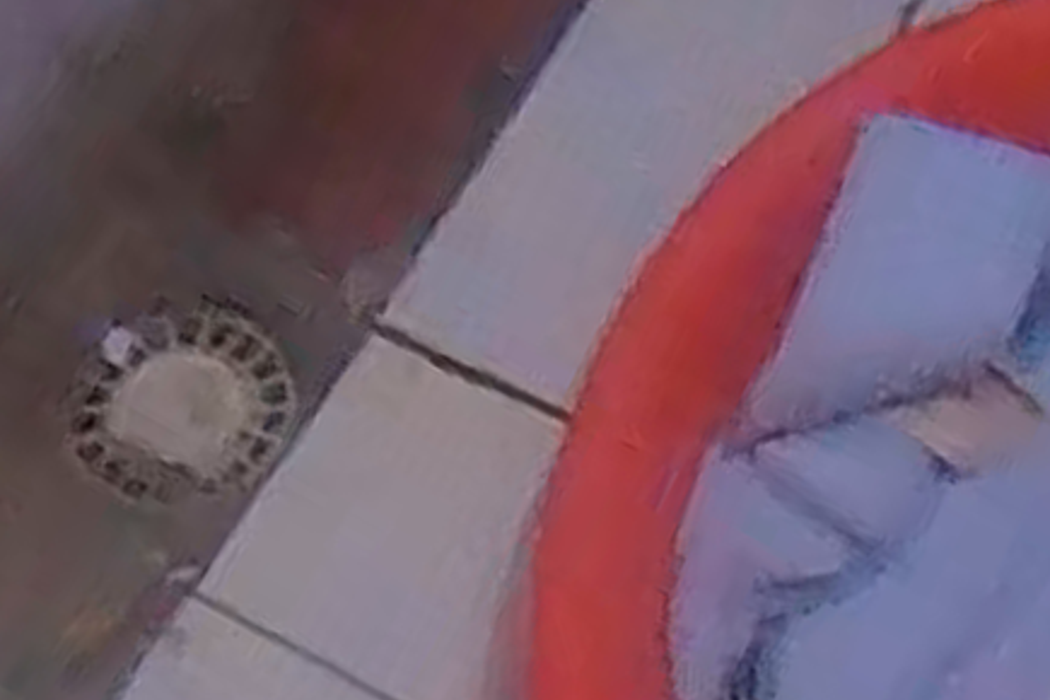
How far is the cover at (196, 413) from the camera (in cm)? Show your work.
Edge pixels: (70, 400), (298, 400)
Actual span ≈ 9.5 cm
Span in pixels = 298 − 70 = 228 px
Focal length ≈ 1750 px
Depth = focal length × actual span ÷ span in pixels = 1750 × 9.5 ÷ 228 = 72.9 cm
